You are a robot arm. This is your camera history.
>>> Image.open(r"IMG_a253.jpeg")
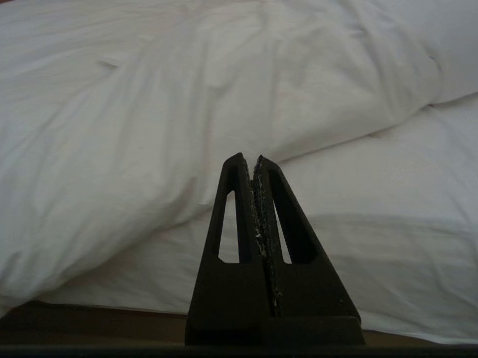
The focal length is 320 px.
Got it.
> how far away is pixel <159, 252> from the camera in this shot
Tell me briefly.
That's 47.1cm.
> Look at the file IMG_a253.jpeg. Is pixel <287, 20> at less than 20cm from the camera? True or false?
false
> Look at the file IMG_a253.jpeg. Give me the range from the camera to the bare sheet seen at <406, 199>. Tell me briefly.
About 42.3cm.
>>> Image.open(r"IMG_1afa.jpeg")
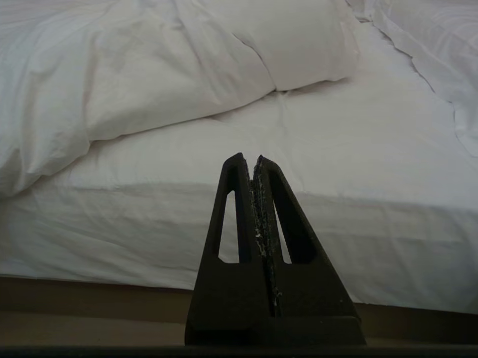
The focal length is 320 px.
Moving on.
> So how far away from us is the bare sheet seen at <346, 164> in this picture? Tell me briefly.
Its depth is about 48.2cm.
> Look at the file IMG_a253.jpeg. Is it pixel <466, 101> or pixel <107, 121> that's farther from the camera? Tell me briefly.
That's pixel <466, 101>.
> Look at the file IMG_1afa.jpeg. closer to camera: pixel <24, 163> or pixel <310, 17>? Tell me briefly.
It looks like pixel <24, 163> is nearer.
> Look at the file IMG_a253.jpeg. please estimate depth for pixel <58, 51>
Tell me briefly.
Its depth is about 74.1cm.
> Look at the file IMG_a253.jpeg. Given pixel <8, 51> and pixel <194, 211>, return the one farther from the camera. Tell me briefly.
Pixel <8, 51> is farther.
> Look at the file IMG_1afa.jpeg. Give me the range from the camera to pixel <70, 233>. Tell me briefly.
52.2cm, roughly.
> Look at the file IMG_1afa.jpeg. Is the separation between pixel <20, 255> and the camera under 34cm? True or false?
false
